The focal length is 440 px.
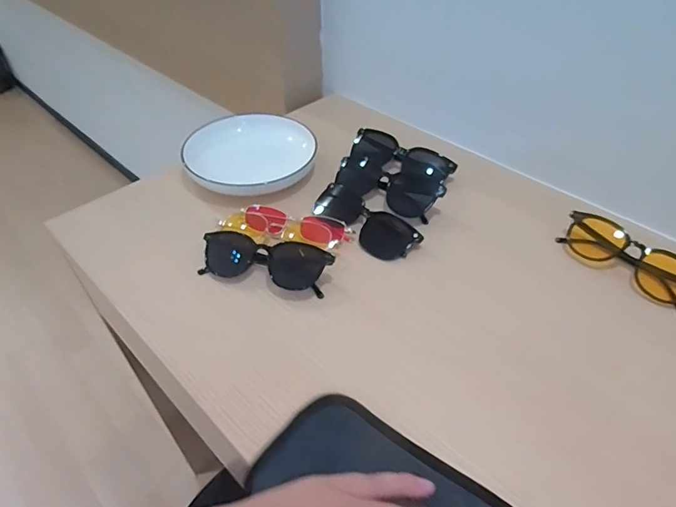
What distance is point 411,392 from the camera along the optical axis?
1.280 ft

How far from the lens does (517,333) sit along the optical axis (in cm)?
45.8

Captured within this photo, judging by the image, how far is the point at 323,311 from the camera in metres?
0.438

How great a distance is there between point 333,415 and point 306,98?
0.590 metres

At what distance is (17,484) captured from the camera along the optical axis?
113.3cm

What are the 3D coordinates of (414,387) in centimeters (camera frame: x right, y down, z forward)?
(6.9, 12.0, 39.4)

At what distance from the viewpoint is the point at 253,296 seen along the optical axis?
45.2 centimetres

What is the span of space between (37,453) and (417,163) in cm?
126.5

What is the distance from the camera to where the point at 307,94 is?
2.555 ft

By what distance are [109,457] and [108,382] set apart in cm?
20.4

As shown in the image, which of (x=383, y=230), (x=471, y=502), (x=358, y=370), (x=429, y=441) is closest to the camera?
(x=471, y=502)

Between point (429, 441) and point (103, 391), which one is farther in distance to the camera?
point (103, 391)

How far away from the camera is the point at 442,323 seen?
45.1cm

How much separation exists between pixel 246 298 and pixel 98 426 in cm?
105.6

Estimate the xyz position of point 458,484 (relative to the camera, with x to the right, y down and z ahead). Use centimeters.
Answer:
(8.9, 17.0, 32.5)

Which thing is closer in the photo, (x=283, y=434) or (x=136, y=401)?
(x=283, y=434)

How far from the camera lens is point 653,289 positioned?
448 mm

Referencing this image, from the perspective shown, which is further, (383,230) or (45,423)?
(45,423)

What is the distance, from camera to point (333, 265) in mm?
470

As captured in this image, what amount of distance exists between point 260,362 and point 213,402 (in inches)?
2.06

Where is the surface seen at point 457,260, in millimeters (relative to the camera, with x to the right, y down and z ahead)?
(135, 7, 496)

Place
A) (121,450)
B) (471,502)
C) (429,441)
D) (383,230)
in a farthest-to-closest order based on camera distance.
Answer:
(121,450) → (383,230) → (429,441) → (471,502)

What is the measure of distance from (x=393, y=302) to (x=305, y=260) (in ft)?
0.326
